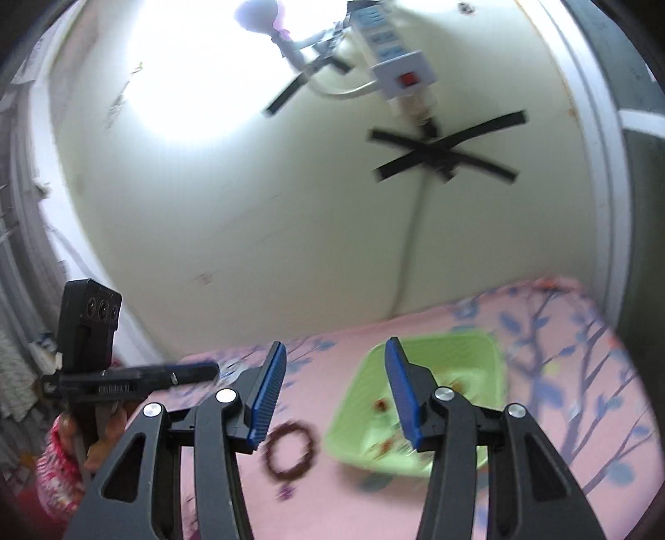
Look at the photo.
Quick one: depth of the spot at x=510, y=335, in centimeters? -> 27.8 cm.
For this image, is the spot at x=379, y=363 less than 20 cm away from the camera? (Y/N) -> N.
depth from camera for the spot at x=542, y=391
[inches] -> 7.3 in.
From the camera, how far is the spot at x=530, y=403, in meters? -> 0.184 m.
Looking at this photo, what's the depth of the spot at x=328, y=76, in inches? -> 10.5 in.
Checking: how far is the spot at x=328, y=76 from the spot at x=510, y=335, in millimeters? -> 430 mm.
